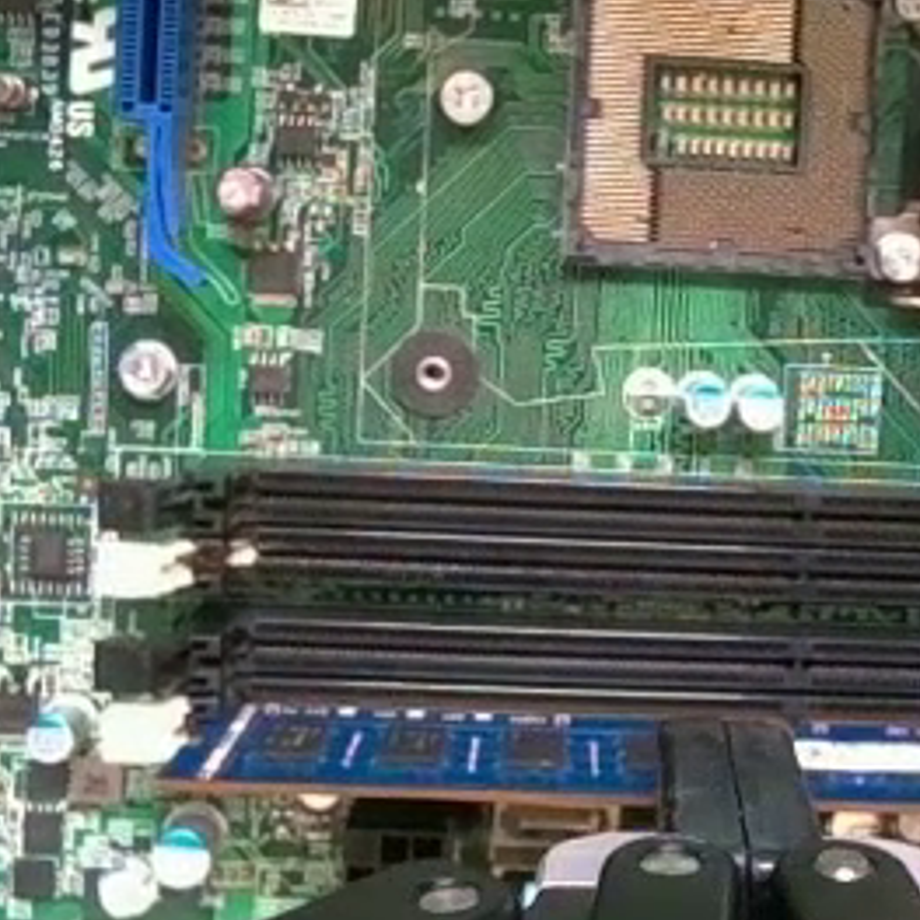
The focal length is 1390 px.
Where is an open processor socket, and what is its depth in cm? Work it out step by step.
Pixel: (715, 113)
Edges: (575, 107), (869, 125)
Apparent span = sqrt((869 - 575)^2 + (125 - 107)^2) = 295 px
True span: about 4.1 cm
Depth = focal length * true span / apparent span = 1390 * 4.1 / 295 = 19.3 cm
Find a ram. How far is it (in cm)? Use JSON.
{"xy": [418, 750], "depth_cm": 17.6}
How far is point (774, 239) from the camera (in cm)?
19.2
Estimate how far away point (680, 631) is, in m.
0.192
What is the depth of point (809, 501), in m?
0.191
